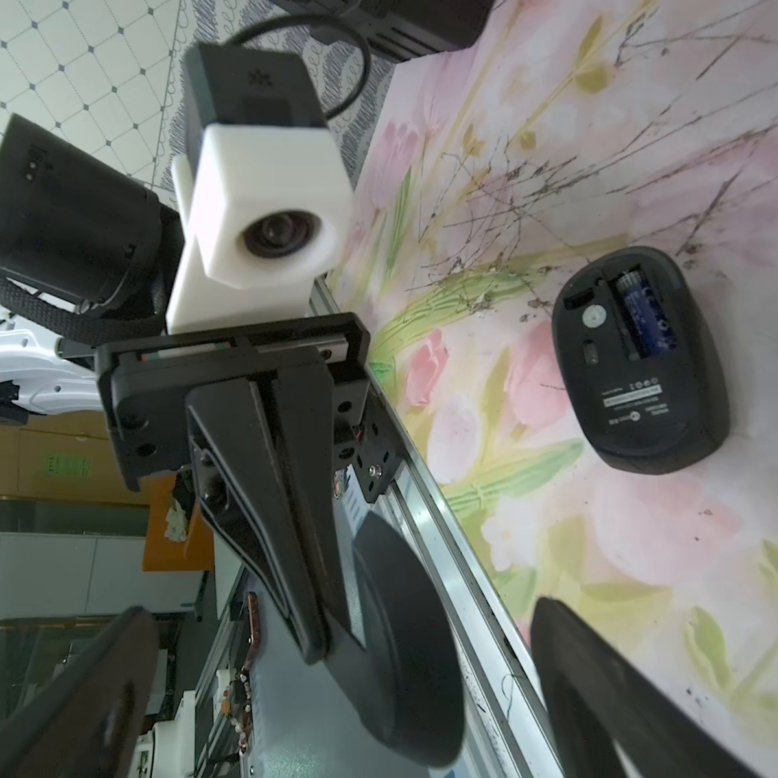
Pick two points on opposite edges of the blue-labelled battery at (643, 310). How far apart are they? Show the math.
Actual size ≈ 3.8 cm
Opposite edges: (627, 272), (660, 352)
Size in pixels = √((660 − 627)² + (352 − 272)²) = 87 px
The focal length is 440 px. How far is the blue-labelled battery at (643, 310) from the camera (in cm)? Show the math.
Depth = focal length × actual size / size in pixels = 440 × 3.8 / 87 = 19.2 cm
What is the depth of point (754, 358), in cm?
17.9
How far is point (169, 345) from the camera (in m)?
0.155
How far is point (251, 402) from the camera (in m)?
0.142
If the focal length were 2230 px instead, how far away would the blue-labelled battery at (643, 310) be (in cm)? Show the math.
Depth = focal length × actual size / size in pixels = 2230 × 3.8 / 87 = 97.4 cm
